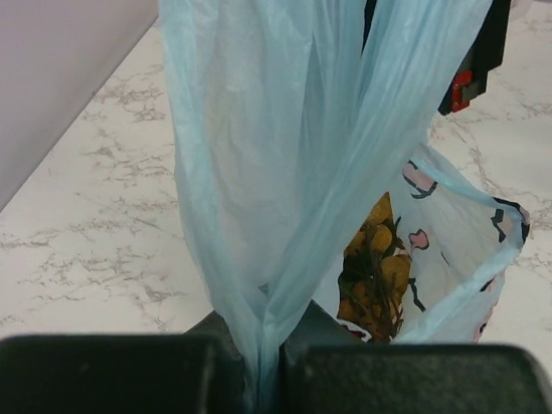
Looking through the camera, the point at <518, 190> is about 43.6 centimetres away.
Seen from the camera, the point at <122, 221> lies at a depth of 49.4 centimetres.
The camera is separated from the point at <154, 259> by 46.3 centimetres.
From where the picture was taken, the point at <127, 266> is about 46.4 centimetres away.
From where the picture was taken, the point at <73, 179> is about 53.8 centimetres away.
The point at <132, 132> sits 56.2 centimetres from the camera.
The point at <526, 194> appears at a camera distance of 43.2 centimetres.
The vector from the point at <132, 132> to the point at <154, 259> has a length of 20.5 centimetres.
